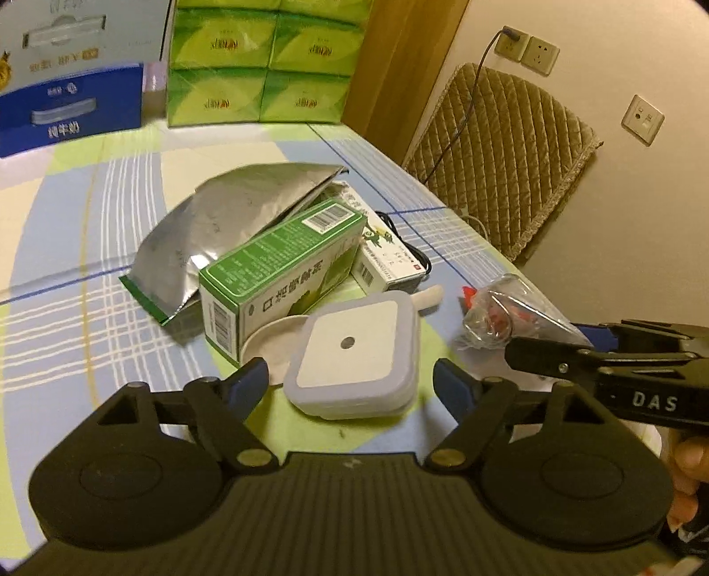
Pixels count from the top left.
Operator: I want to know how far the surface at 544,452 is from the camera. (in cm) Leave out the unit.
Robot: 5.4
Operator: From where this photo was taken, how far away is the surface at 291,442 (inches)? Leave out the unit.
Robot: 5.8
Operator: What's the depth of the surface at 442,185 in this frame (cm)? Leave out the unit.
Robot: 80.8
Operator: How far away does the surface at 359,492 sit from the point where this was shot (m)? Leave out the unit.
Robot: 0.051
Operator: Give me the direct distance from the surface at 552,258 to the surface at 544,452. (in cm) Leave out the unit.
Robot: 79.3
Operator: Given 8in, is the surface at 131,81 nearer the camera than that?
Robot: no
